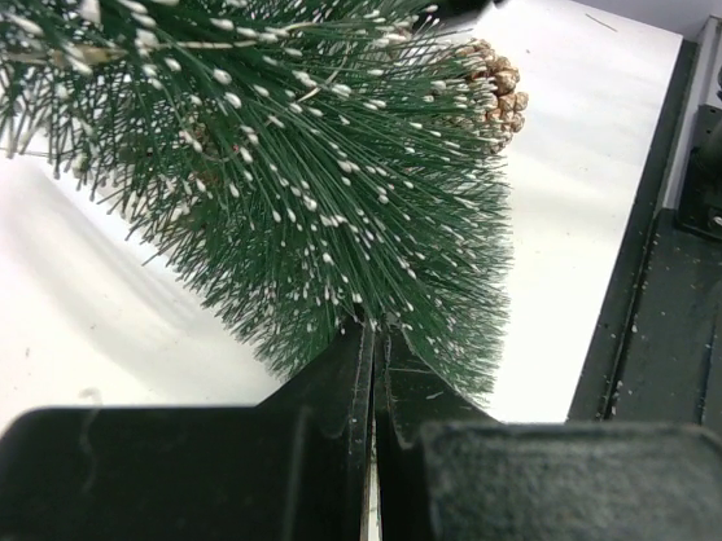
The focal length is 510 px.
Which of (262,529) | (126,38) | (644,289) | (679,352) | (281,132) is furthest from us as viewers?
(644,289)

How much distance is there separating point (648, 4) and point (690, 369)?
0.560m

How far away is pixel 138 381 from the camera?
1.241 ft

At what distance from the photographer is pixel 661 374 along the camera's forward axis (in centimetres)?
39.4

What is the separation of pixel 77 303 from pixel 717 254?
560 millimetres

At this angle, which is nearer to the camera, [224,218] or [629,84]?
[224,218]

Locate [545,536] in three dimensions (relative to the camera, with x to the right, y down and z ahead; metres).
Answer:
(0.011, 0.015, 0.029)

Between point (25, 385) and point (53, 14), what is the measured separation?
1.212ft

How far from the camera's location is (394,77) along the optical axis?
123 mm

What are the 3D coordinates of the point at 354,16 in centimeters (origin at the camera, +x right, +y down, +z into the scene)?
(-0.1, -5.7, 11.1)

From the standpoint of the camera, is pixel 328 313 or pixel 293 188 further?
pixel 328 313

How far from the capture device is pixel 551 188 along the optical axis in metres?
0.499

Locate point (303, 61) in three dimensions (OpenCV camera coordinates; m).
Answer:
(-0.013, -0.047, 0.111)

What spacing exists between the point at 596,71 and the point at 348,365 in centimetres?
63.6

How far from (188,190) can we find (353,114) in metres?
0.044

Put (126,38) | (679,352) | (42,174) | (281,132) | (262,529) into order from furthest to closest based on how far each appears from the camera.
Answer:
(42,174), (679,352), (281,132), (126,38), (262,529)

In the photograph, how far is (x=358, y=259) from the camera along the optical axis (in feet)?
0.436

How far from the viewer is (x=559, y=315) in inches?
16.70

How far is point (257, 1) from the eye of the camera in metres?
0.104

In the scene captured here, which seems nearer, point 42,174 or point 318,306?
point 318,306

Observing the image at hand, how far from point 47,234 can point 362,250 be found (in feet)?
1.371

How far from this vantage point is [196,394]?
1.231 feet

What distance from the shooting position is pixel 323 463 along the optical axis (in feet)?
0.145
